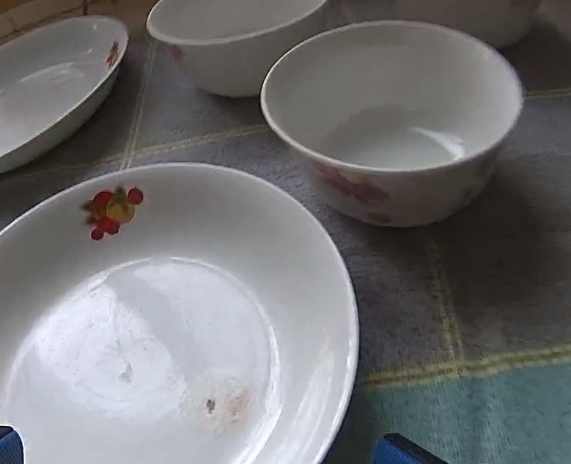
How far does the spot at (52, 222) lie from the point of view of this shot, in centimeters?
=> 24
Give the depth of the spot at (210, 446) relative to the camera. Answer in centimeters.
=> 18
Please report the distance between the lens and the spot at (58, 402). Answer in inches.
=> 8
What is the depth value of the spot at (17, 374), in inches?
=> 8
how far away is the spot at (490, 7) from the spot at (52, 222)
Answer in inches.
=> 10
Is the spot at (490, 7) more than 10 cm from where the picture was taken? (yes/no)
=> Yes.
